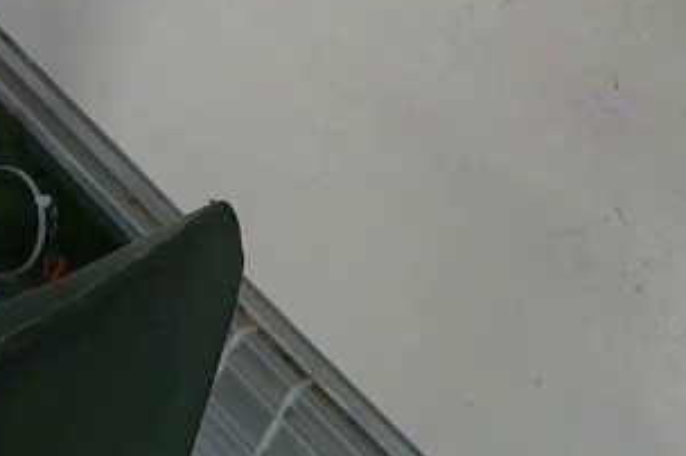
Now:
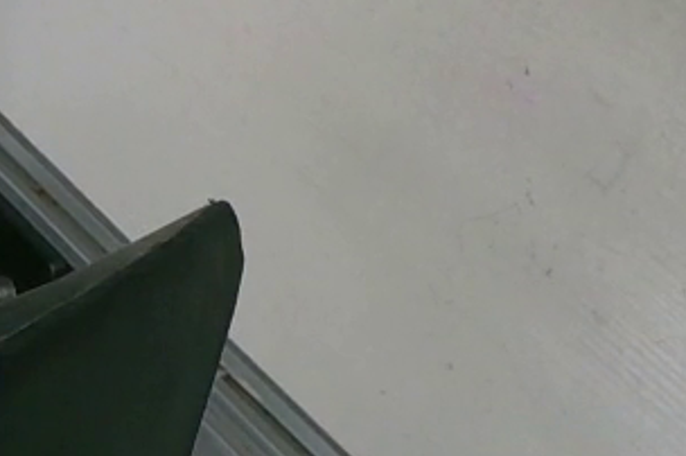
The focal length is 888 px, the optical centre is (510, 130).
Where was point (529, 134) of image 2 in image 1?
[618, 149]
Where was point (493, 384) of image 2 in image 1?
[581, 401]
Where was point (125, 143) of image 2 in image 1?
[214, 154]
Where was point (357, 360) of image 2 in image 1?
[444, 373]
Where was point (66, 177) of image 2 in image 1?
[157, 187]
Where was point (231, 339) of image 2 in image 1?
[318, 349]
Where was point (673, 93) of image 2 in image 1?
out of view
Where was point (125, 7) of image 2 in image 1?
[213, 20]
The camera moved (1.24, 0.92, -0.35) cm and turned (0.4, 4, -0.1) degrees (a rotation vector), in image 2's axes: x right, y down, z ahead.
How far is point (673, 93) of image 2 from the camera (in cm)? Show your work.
Same point in image 1: out of view, so can't triangulate
Depth ≈ 37.7 cm
